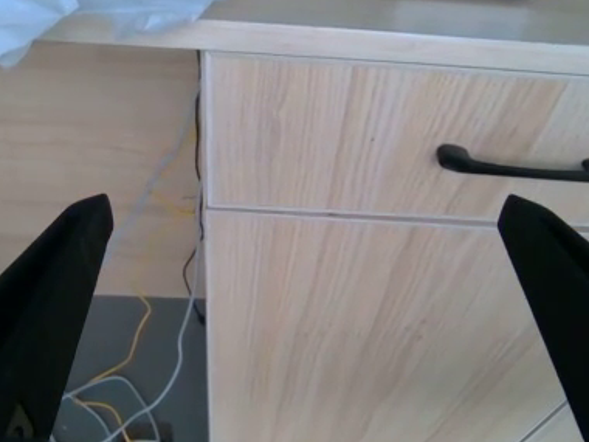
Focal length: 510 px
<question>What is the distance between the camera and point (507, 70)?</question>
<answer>31.0 cm</answer>
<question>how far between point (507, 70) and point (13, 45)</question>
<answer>26.4 cm</answer>
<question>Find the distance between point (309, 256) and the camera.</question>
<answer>42.7 cm</answer>
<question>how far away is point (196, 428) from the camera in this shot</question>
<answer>106.1 cm</answer>
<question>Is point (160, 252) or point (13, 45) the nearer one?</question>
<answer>point (13, 45)</answer>
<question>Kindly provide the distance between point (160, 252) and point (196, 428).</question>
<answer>38.3 cm</answer>
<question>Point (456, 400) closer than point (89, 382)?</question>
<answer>yes</answer>
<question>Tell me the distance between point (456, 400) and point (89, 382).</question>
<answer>79.4 cm</answer>
